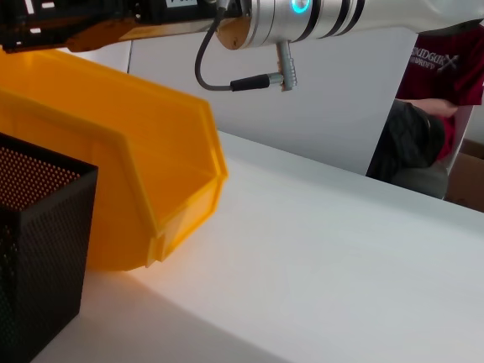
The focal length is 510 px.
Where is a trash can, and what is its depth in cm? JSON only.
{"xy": [44, 234], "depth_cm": 26.8}
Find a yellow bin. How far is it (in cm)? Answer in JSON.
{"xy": [149, 134], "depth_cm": 47.2}
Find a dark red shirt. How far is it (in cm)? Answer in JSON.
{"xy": [448, 65], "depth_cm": 209.9}
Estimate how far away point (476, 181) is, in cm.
244.7
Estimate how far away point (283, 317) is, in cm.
40.1
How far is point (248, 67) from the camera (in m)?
0.781
